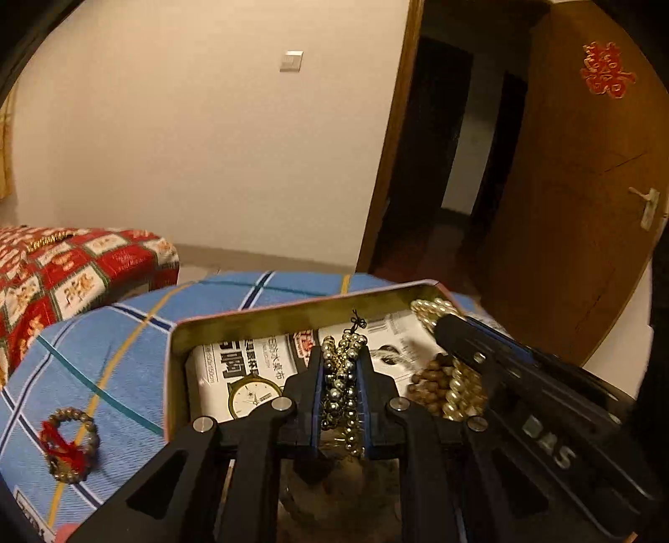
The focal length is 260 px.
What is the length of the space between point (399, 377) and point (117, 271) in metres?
0.361

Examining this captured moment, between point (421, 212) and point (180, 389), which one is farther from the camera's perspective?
point (421, 212)

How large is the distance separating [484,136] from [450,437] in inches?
121.67

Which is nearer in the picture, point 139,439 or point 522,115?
point 139,439

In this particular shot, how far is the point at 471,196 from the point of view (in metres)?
2.574

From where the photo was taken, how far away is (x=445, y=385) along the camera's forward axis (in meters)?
0.138

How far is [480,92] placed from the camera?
5.920 feet

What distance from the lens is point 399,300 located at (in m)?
0.204

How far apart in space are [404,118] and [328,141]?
33.6 centimetres

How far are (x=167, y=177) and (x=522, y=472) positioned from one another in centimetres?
143.1

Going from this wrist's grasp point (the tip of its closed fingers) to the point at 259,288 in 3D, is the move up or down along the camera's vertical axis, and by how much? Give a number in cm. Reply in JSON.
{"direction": "up", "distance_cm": 3.4}

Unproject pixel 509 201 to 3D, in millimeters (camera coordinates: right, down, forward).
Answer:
(970, -492, 1160)

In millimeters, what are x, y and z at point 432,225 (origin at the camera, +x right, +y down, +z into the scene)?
(961, -637, 2438)

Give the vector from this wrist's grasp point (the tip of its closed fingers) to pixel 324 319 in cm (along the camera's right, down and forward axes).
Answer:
(-0.9, -1.2, 5.4)

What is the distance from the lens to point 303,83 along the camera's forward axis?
31.29 inches

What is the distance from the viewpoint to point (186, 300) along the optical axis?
7.85 inches

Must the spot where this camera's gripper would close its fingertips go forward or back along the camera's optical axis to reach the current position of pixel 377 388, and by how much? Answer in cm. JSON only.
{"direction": "back", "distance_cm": 4.6}

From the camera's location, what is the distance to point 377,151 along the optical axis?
97.6 cm

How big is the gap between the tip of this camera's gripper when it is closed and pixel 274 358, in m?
0.061

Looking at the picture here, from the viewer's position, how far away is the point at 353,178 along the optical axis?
3.455 feet

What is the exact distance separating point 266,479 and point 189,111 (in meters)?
1.309

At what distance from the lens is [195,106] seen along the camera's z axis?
0.802 meters

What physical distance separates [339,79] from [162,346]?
1094mm

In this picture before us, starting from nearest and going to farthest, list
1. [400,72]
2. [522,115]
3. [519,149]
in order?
1. [400,72]
2. [519,149]
3. [522,115]

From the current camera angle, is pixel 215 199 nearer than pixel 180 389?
No

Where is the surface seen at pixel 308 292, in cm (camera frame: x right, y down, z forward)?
(-2.6, 0.4, 23.4)

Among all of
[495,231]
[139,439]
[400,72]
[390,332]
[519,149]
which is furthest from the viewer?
[495,231]
